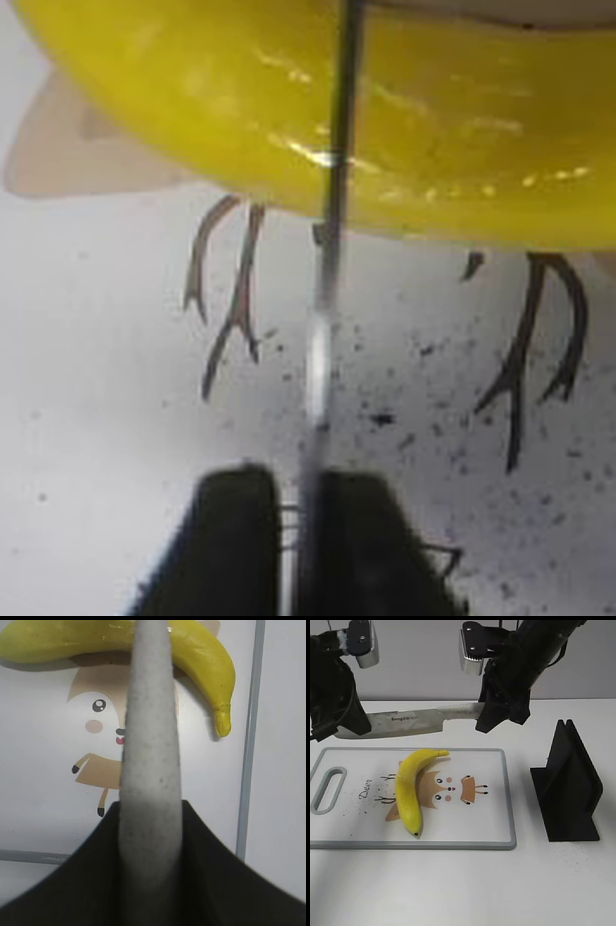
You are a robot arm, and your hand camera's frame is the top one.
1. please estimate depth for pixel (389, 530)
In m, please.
I'd say 0.11 metres.
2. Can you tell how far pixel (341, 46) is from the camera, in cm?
Depth: 22 centimetres.
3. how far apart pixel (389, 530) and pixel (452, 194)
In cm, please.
Roughly 12 centimetres in a straight line.
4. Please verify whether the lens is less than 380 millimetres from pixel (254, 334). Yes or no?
yes
